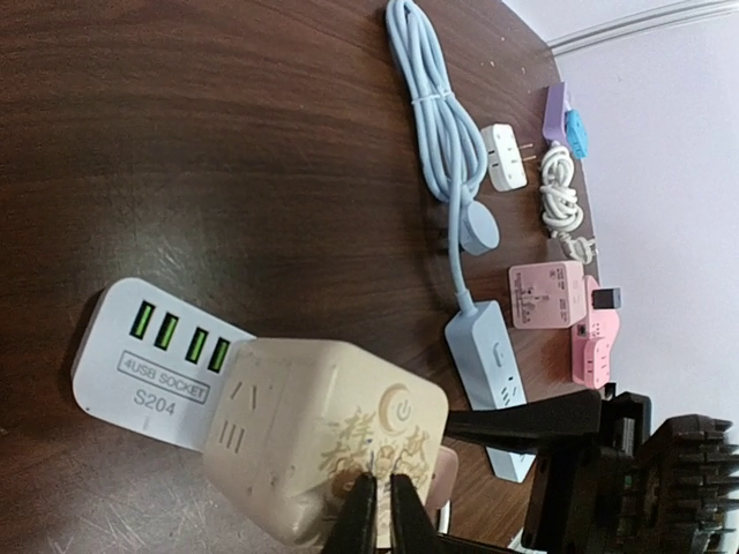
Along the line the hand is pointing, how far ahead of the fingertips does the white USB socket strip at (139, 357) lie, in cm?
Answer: 2.7 cm
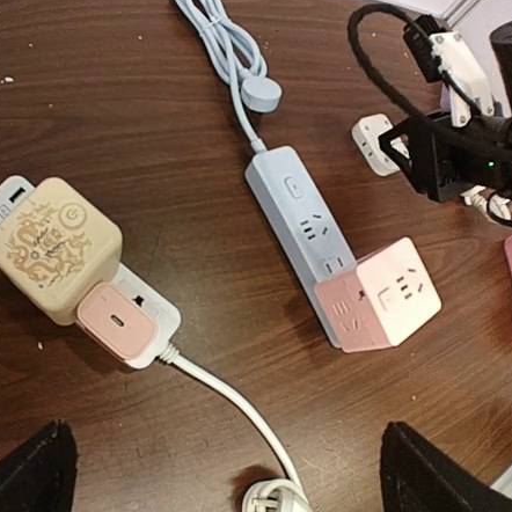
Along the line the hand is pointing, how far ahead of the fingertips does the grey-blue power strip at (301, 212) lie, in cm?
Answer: 22.8 cm
